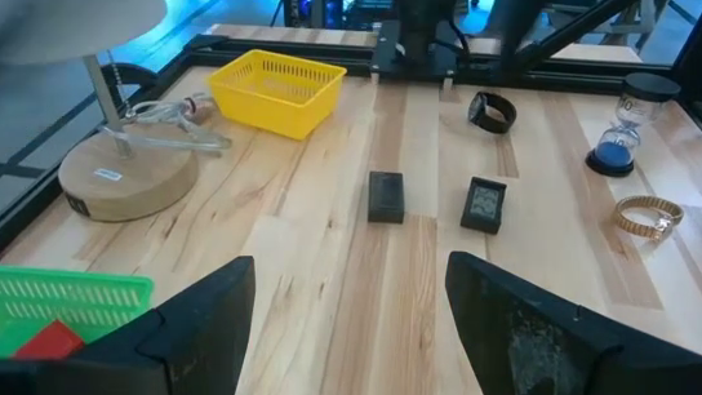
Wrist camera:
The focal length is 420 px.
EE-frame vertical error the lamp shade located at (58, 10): Up: 8.0 cm
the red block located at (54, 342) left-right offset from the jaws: Left: 20.3 cm
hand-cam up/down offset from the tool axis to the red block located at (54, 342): Down: 14.8 cm
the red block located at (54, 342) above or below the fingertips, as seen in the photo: Below
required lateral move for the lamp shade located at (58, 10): Left
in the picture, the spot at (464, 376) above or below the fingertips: Below
